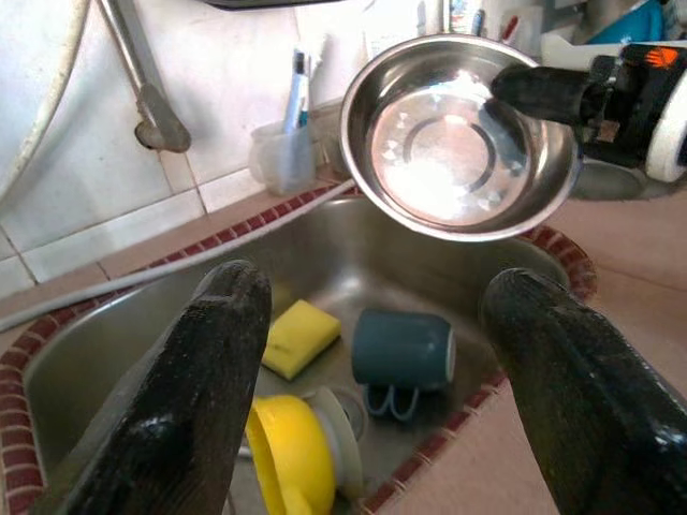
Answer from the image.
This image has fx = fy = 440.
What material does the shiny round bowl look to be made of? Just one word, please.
Metal
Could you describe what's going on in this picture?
A sink with a dark red tiled border holds a dark teal mug lying on its side, a yellow sponge and a yellow cup-like item. Two dark gripper fingers reach in from the bottom, while another dark gripper at the upper right holds a shiny bowl. Behind the sink is a white tiled wall, with a cup holding toothbrush-like items near it.
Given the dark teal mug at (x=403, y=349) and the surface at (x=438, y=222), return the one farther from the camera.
the dark teal mug at (x=403, y=349)
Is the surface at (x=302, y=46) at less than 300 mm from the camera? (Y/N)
N
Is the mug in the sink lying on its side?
Yes, it's on its side.
